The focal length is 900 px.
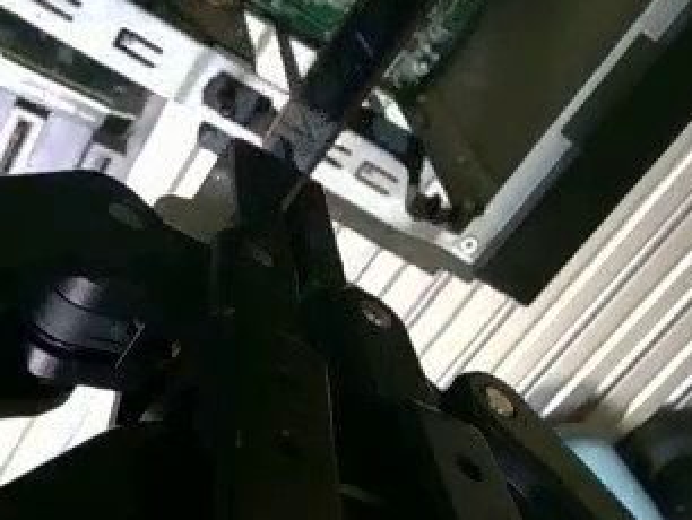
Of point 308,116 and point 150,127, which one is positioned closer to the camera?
point 308,116

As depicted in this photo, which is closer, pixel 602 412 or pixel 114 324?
pixel 114 324

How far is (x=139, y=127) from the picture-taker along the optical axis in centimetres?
38.4

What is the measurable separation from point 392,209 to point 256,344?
14.3 cm

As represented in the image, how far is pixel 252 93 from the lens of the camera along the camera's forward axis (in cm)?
21.7

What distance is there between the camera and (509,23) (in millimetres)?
349

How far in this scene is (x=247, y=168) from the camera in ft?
0.48

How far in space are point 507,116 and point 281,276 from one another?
0.717 feet

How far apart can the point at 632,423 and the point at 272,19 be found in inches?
11.88

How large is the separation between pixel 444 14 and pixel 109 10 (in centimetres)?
20.0

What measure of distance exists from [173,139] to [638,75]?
0.22 meters

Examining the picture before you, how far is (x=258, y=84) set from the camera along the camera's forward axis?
216mm

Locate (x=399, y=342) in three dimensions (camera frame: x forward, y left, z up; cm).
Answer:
(12.1, -0.7, -1.1)

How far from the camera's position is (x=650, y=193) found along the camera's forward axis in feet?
1.45

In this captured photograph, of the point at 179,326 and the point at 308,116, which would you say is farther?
the point at 308,116

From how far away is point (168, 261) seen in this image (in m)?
0.11

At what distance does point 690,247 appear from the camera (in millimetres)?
462

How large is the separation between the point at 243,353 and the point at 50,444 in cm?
42.0

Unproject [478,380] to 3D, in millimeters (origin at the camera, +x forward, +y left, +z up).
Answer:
(119, -17, -16)

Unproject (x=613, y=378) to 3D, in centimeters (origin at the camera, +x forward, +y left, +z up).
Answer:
(49.7, -14.0, -6.3)

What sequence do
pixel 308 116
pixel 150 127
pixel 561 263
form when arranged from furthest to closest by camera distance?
pixel 150 127
pixel 561 263
pixel 308 116

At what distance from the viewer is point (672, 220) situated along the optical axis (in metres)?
0.45

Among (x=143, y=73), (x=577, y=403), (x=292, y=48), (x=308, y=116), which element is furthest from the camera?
(x=577, y=403)
